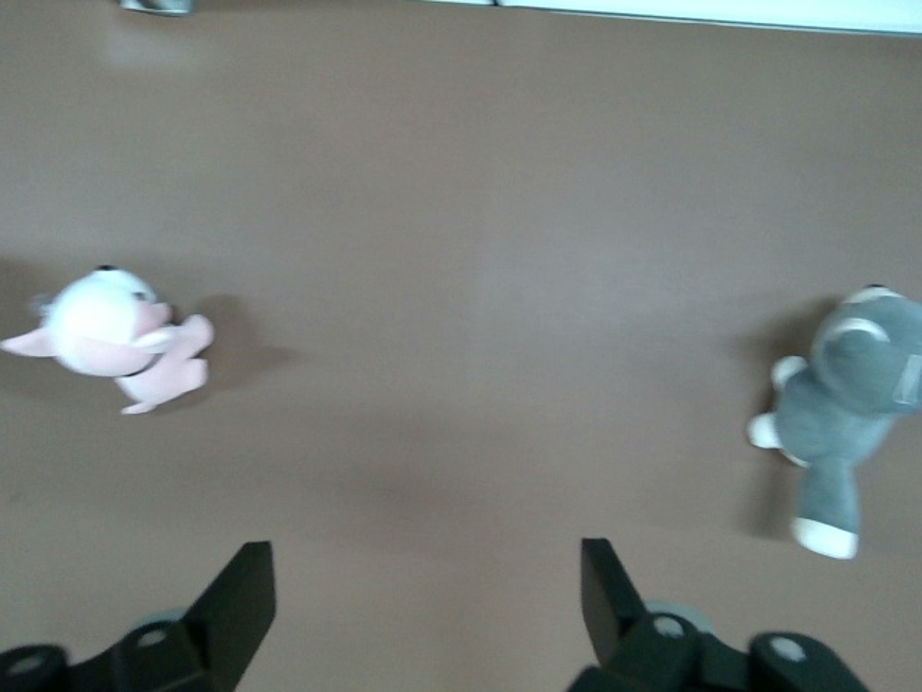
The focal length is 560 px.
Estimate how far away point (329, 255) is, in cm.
69.4
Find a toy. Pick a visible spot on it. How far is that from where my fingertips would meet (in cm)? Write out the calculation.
Where the fingertips would meet: at (427, 551), depth ≈ 16.4 cm
Toy: at (107, 327), depth ≈ 55.4 cm
Ahead = object depth − fingertip depth = 55.4 − 16.4 = 39.0 cm
Right of the fingertips ≈ -34.7 cm
Down from the fingertips ≈ -8.0 cm
Total distance = √(ahead² + right² + down²) = √(39.0² + (-34.7)² + (-8.0)²) = 52.8 cm
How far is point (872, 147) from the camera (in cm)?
64.0
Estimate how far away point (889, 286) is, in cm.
64.1
